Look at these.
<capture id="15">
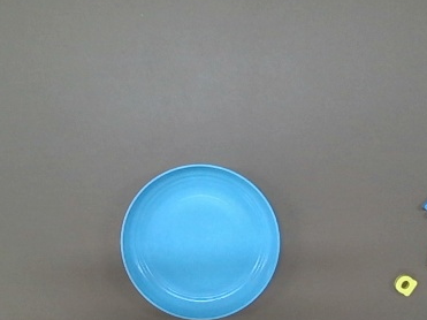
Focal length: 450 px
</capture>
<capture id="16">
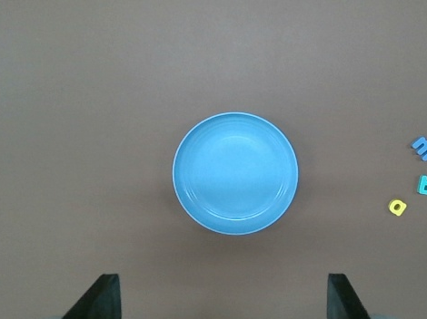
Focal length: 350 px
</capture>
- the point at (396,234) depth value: 22.6 inches
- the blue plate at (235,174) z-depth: 22.6 inches
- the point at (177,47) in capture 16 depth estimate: 22.0 inches
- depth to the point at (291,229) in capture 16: 23.1 inches
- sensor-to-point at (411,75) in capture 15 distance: 22.5 inches
